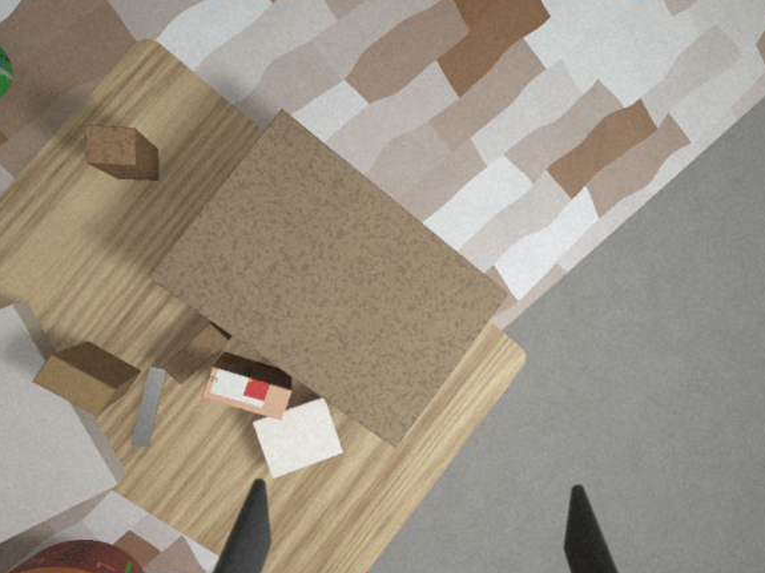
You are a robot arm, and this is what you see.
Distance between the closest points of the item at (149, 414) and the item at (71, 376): 0.6 cm
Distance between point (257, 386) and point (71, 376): 12.4 cm
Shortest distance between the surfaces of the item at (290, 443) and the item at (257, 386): 0.5 cm
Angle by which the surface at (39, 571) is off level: 84 degrees
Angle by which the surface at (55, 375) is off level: 0 degrees
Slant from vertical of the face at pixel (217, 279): 90 degrees
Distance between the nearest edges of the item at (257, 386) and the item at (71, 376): 5.8 cm
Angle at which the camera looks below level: 81 degrees
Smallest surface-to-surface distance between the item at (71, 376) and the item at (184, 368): 2.2 cm
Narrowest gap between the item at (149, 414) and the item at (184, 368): 0.5 cm
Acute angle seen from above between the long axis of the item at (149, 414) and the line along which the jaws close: 77 degrees
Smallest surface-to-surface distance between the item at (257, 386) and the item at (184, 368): 0.4 cm
